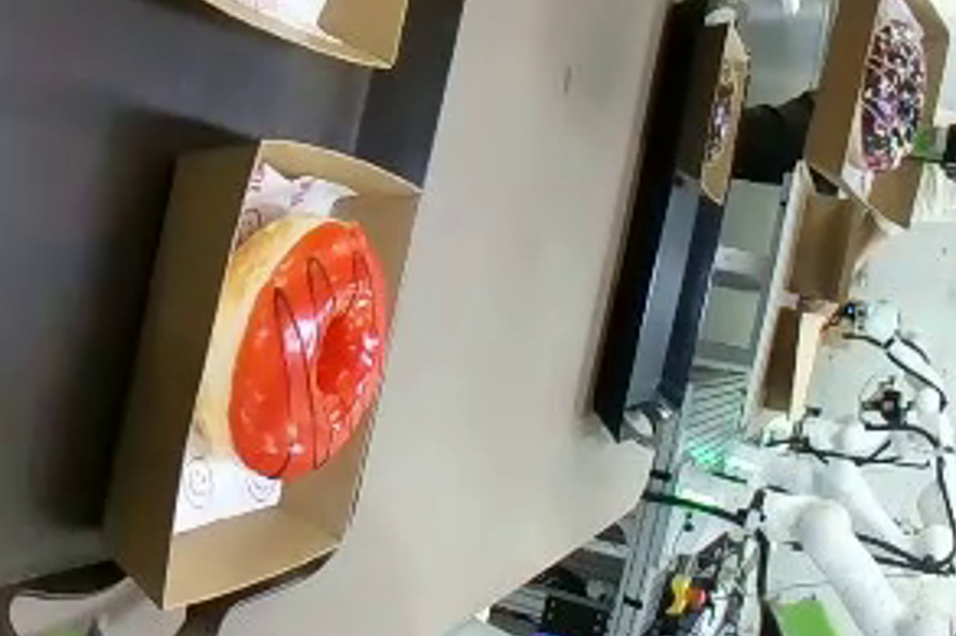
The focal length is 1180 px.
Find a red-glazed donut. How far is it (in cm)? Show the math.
Position in the image: (298, 350)
Edge pixels: (271, 473), (324, 221)
Apparent size = sqrt((324 - 271)**2 + (473 - 221)**2) = 258 px
Actual size ~ 8.9 cm
Depth = focal length * actual size / apparent size = 1180 * 8.9 / 258 = 40.7 cm
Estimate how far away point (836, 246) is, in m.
2.516
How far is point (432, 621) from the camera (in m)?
0.703
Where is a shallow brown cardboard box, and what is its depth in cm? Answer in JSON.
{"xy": [363, 21], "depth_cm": 40.6}
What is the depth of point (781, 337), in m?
2.604
